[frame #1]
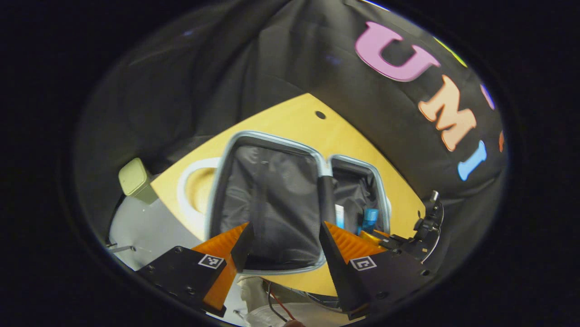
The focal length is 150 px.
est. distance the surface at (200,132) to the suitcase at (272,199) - 72.1 centimetres
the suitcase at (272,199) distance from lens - 28.4 centimetres
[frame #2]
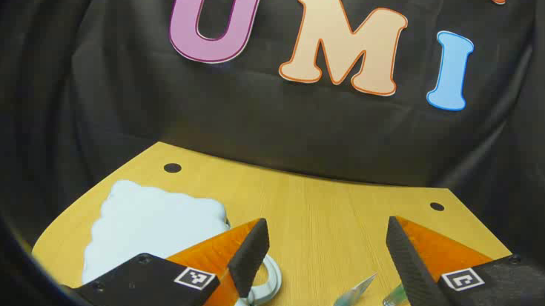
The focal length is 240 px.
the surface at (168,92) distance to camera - 69.5 centimetres
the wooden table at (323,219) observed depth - 51.5 centimetres
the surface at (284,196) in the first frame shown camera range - 29.6 centimetres
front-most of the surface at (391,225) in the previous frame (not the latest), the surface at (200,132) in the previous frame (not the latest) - the surface at (391,225) in the previous frame (not the latest)
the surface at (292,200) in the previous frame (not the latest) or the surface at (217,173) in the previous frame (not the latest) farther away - the surface at (292,200) in the previous frame (not the latest)
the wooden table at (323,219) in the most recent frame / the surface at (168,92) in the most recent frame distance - 61.5 centimetres
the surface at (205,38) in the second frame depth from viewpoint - 58.0 centimetres
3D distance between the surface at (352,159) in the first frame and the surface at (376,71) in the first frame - 45.3 centimetres
